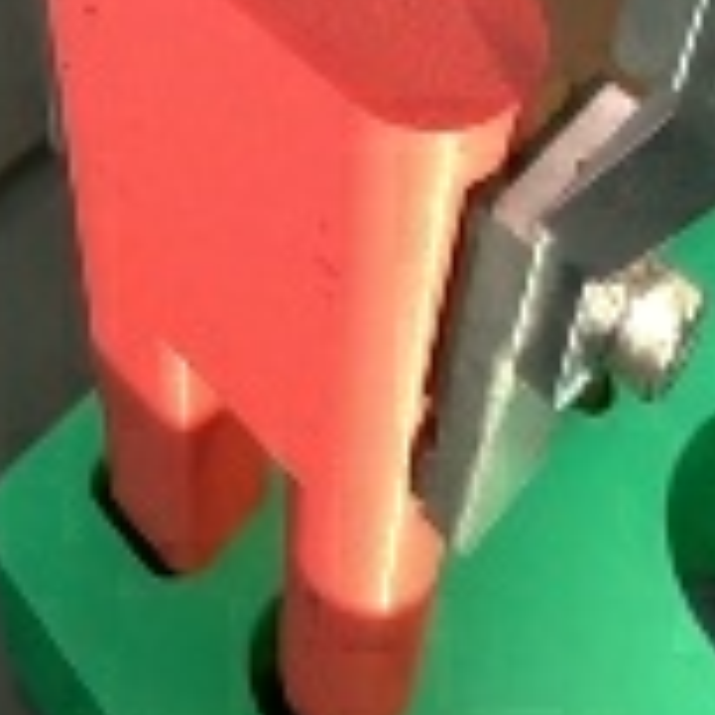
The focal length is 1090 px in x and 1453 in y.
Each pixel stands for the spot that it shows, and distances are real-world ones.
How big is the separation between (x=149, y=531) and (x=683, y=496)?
11.2 cm

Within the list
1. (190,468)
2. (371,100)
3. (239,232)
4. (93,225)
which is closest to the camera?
(371,100)

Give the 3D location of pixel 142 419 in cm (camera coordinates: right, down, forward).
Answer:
(-3.6, 0.8, 17.7)

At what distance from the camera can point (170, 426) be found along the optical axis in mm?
171

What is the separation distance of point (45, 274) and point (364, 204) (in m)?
0.20

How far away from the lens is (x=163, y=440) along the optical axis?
0.17 m

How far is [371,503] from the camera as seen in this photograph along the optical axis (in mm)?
142

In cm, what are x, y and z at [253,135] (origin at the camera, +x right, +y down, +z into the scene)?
(-1.2, -1.8, 12.2)

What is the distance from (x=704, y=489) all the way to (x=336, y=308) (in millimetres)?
139

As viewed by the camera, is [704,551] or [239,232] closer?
[239,232]

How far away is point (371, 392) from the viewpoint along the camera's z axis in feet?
0.42

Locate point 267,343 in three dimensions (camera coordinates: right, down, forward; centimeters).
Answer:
(-1.2, -0.1, 13.8)

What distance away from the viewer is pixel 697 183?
0.10 meters

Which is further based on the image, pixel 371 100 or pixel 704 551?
pixel 704 551

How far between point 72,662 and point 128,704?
0.46 inches

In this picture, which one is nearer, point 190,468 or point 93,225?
point 93,225

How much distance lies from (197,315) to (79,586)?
62 millimetres

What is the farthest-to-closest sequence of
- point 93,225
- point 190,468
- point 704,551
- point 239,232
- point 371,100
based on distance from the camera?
point 704,551
point 190,468
point 93,225
point 239,232
point 371,100

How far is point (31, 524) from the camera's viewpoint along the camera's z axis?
0.20 meters

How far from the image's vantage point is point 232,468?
188 mm

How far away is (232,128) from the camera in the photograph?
124mm

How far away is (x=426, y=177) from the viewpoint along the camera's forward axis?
0.11 metres

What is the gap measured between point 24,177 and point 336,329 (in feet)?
0.68
